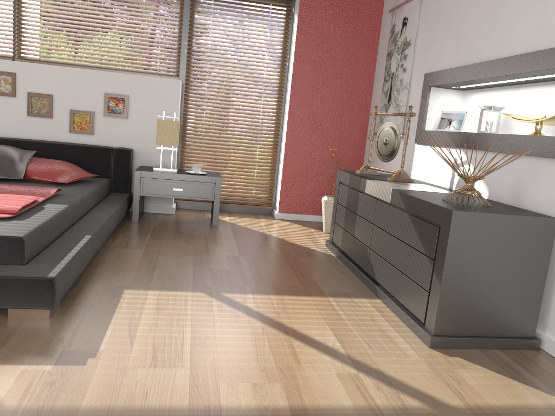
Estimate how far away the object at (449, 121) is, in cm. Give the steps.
Endpoints: (435, 129), (467, 112)
Physical size ≈ 25.1 cm
Size in the image = √((467 - 435)² + (129 - 112)²) = 36 px
Focal length ≈ 480 px
Distance from the camera = focal length · physical size / size in the image = 480 · 25.1 / 36 = 334.7 cm
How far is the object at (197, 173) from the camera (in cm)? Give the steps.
Endpoints: (186, 171), (207, 173)
Physical size ≈ 17.9 cm
Size in the image = √((207 - 186)² + (173 - 171)²) = 21 px
Distance from the camera = focal length · physical size / size in the image = 480 · 17.9 / 21 = 409.1 cm
